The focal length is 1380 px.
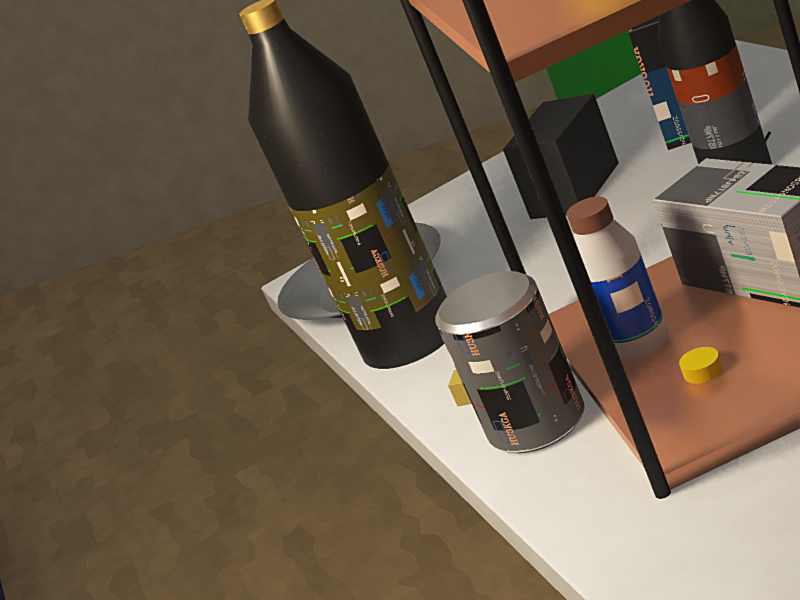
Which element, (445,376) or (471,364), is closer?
(471,364)

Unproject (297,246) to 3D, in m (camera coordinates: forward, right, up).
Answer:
(3.755, -0.279, 0.146)

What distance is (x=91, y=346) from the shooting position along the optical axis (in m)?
3.717

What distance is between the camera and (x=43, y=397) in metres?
3.547

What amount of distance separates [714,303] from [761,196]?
9.4 cm

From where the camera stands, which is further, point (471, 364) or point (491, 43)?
point (471, 364)

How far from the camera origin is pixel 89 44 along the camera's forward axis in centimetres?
395.5

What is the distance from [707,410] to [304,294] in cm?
51.5

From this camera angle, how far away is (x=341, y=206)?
108.0 centimetres

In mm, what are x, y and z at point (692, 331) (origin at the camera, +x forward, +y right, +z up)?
(994, 210, -23)

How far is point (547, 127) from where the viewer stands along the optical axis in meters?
1.263

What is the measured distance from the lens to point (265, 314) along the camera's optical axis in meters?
3.449

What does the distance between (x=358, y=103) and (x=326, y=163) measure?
0.056 m

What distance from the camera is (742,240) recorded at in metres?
0.971

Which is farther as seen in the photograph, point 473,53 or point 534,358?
point 534,358

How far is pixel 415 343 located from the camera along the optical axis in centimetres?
113.7

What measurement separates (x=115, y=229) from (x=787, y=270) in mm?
3481
